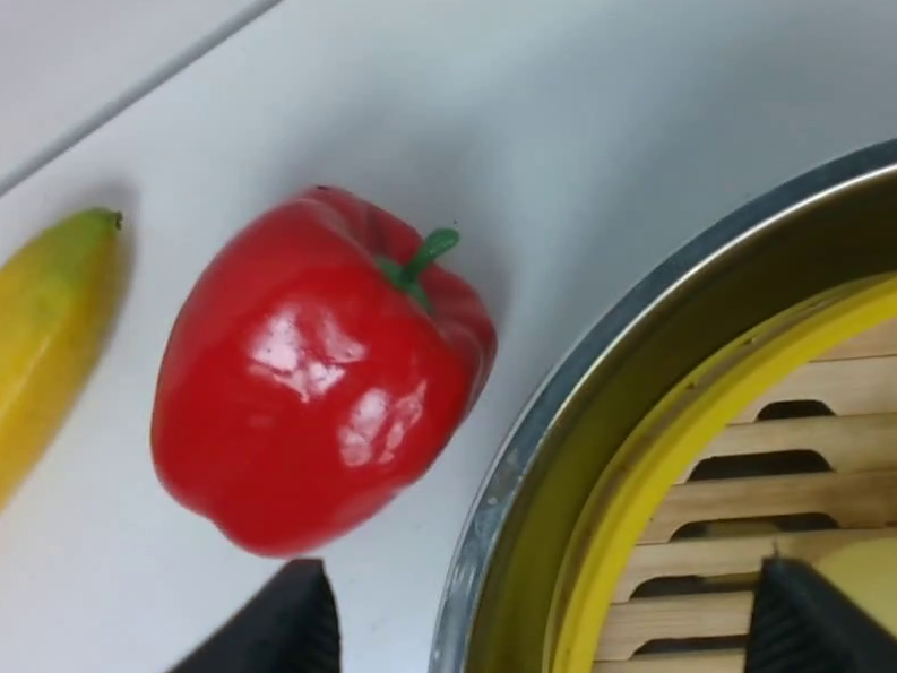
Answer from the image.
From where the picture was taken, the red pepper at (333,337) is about 22.5 cm away.
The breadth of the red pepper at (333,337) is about 6.8 cm.
